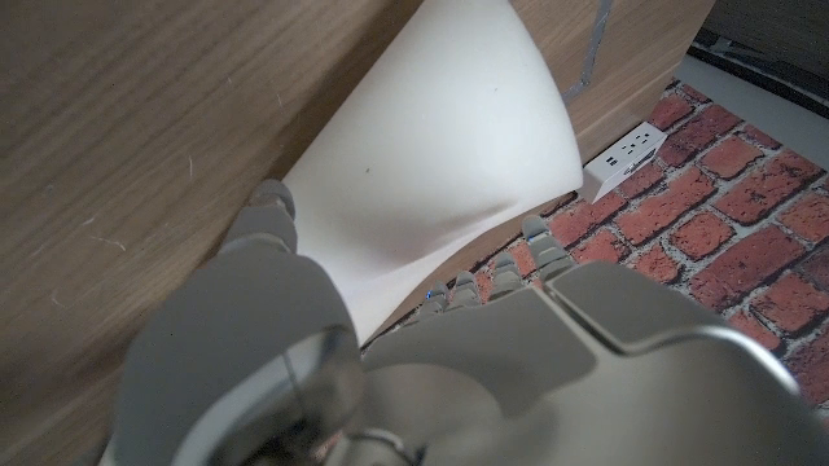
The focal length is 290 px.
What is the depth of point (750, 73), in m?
1.09
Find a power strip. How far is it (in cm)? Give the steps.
Position in the image: (627, 148)
Edge pixels: (610, 148), (630, 174)
Apparent span = sqrt((630 - 610)**2 + (174 - 148)**2) = 33 px
Physical span ~ 5.8 cm
Depth = focal length * physical span / apparent span = 290 * 5.8 / 33 = 51.0 cm
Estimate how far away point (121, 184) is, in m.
0.17
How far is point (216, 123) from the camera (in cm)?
17.3
